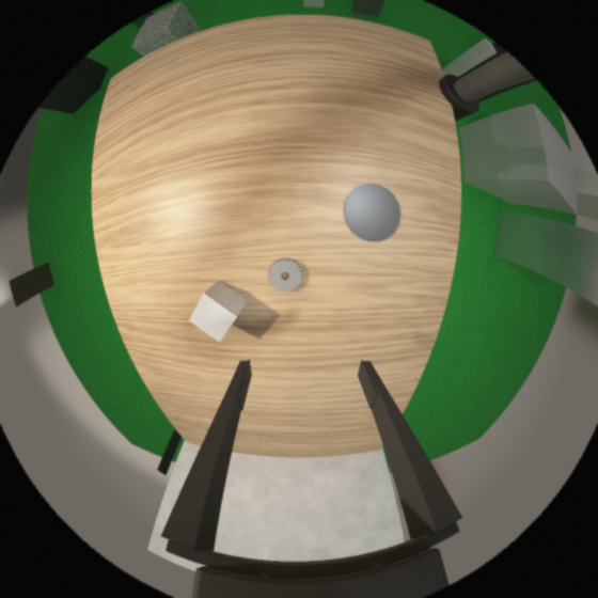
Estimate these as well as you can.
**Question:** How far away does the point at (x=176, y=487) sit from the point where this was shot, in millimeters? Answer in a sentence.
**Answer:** The camera's distance to the point at (x=176, y=487) comes out to 361 millimetres.

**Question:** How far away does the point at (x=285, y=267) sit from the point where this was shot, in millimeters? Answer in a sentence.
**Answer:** The camera's distance to the point at (x=285, y=267) comes out to 277 millimetres.

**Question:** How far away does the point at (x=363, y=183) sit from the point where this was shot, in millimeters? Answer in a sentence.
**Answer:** The camera's distance to the point at (x=363, y=183) comes out to 238 millimetres.

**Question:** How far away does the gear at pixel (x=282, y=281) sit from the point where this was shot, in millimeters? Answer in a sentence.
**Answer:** The camera's distance to the gear at pixel (x=282, y=281) comes out to 285 millimetres.

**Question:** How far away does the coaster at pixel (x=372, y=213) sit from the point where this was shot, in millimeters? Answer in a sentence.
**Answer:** The camera's distance to the coaster at pixel (x=372, y=213) comes out to 250 millimetres.

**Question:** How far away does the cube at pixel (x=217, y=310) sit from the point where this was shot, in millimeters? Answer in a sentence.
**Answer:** The camera's distance to the cube at pixel (x=217, y=310) comes out to 254 millimetres.

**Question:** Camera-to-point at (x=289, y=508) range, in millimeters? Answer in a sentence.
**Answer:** By my estimate, the point at (x=289, y=508) is 358 millimetres from the camera.

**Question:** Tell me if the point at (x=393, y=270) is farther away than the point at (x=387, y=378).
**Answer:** No

